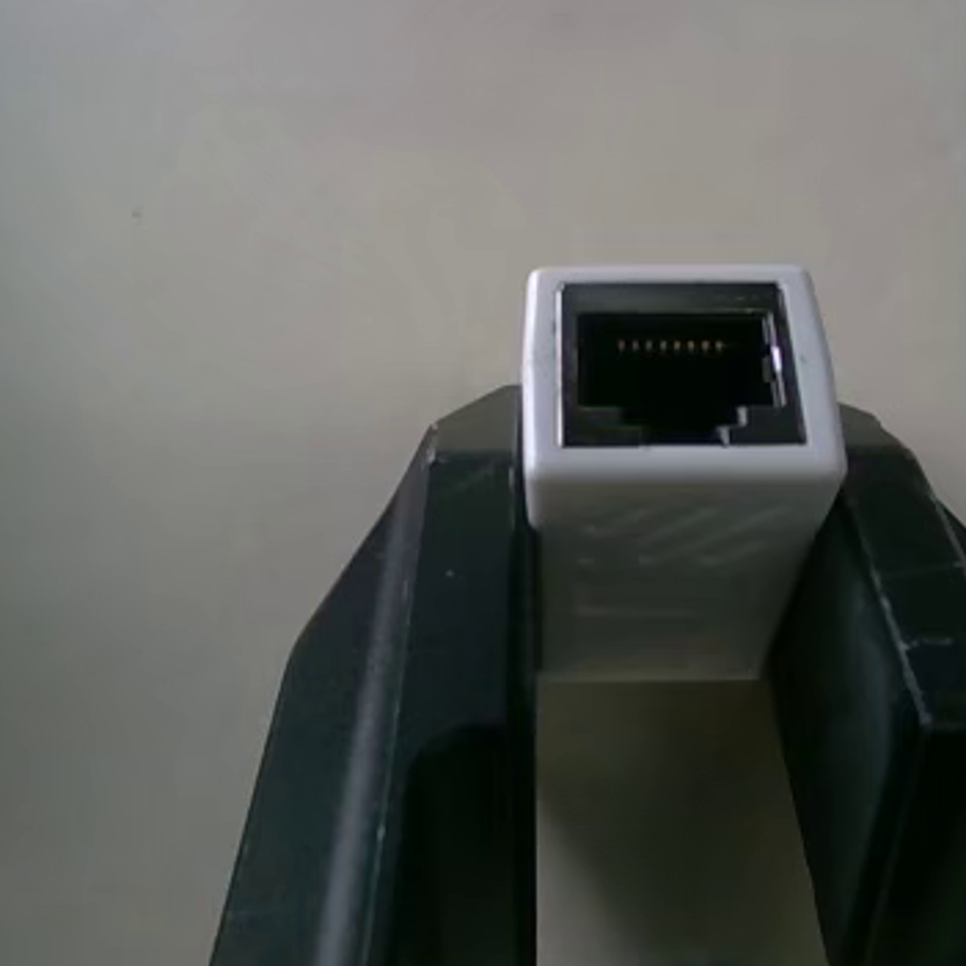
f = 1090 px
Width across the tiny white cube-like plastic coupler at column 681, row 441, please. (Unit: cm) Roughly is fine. ~2 cm
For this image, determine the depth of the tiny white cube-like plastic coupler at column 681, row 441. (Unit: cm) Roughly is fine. ~7 cm
